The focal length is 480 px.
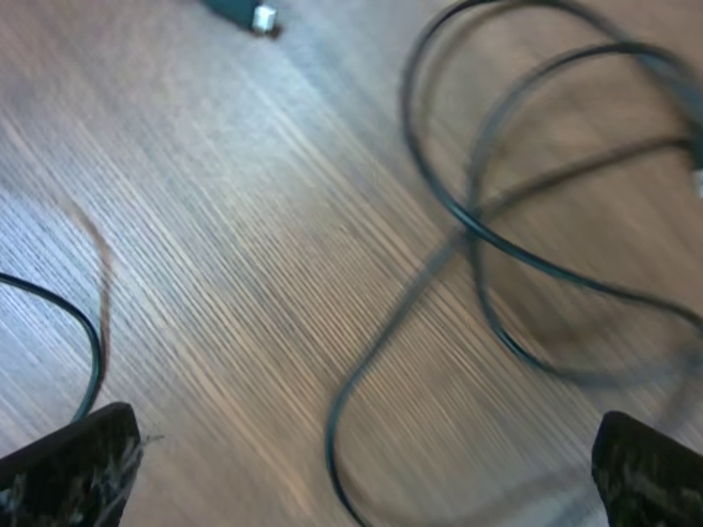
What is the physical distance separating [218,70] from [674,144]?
7.33 inches

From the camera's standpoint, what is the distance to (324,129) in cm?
19.6

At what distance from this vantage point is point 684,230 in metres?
0.185

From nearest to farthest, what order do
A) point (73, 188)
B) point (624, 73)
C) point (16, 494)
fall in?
point (16, 494)
point (624, 73)
point (73, 188)

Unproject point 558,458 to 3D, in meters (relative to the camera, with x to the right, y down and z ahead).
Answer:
(0.090, 0.085, 0.201)

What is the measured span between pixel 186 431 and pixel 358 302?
0.099 metres

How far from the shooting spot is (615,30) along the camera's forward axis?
179 millimetres

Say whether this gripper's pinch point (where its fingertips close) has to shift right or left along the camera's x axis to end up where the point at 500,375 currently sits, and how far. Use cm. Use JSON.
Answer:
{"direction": "right", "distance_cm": 6.0}

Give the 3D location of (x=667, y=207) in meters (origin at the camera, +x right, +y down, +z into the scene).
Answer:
(0.127, -0.023, 0.185)

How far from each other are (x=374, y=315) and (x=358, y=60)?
0.343 feet

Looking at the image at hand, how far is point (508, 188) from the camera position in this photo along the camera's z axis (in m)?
0.190

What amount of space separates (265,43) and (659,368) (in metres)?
0.212

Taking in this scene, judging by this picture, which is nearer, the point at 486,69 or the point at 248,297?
the point at 486,69

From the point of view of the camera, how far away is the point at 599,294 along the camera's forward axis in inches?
7.53

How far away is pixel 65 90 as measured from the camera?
0.205 meters

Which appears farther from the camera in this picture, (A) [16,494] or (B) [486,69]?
(B) [486,69]

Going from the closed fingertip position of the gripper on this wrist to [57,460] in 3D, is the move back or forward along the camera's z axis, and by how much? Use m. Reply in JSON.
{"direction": "back", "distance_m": 0.022}

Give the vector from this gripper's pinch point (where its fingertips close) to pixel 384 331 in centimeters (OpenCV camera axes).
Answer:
(1.1, -0.5, 10.8)

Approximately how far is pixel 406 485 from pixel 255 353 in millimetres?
89

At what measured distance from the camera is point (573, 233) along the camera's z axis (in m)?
0.190

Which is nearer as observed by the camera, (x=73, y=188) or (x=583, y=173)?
(x=583, y=173)

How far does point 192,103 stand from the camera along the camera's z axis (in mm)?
200

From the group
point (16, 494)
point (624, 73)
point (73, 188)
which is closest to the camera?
point (16, 494)

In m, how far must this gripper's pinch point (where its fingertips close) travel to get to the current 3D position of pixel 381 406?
0.115

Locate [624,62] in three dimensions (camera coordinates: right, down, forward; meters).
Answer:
(0.107, -0.079, 0.180)

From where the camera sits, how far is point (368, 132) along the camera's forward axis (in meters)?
0.194

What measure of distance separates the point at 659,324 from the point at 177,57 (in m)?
0.228
